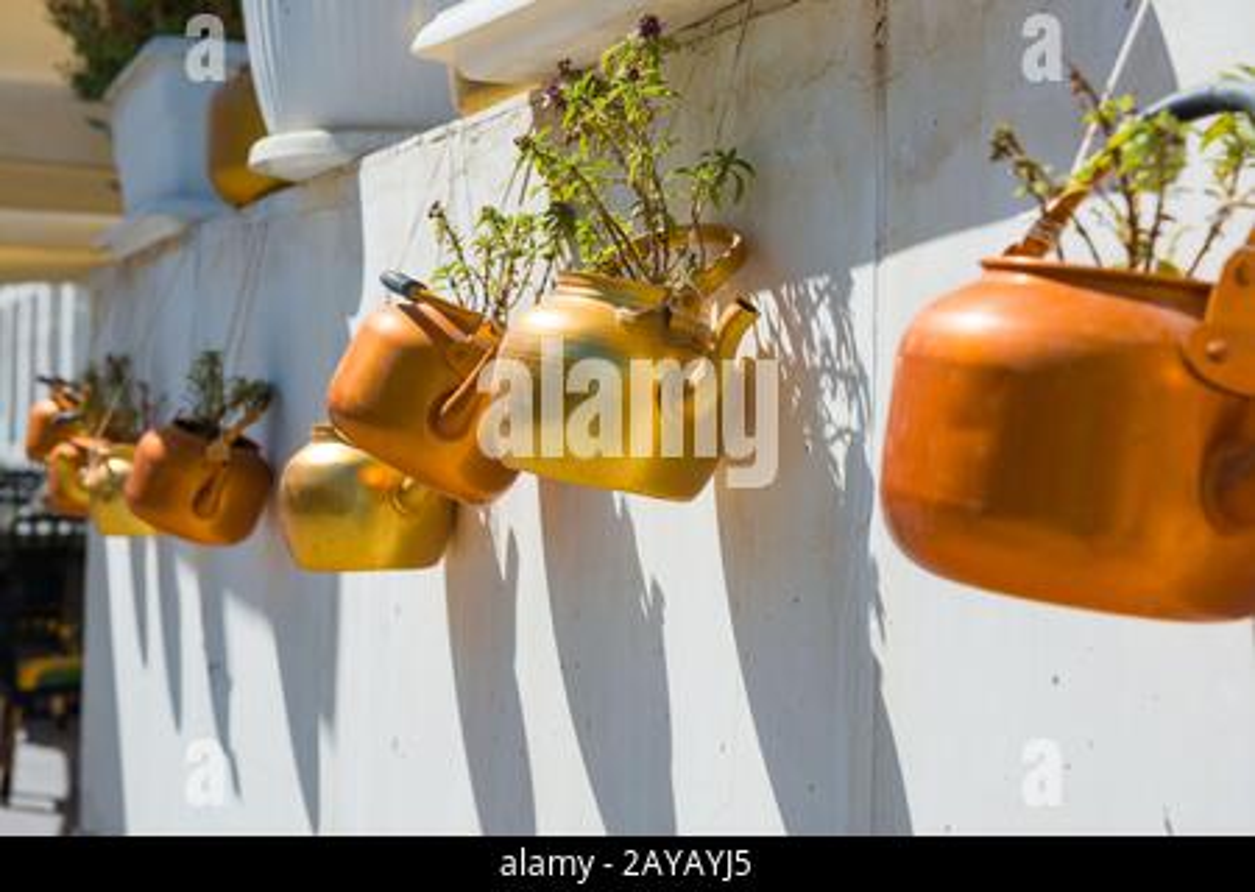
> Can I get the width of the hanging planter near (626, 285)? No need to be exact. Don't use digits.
Eighteen centimetres.
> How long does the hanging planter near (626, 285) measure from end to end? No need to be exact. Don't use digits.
Thirty-eight centimetres.
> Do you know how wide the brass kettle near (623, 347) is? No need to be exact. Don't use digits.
Twenty-four centimetres.
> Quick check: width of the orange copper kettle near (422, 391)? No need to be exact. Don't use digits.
Twenty-one centimetres.
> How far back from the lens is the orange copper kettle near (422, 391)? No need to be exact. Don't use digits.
Two hundred forty-one centimetres.
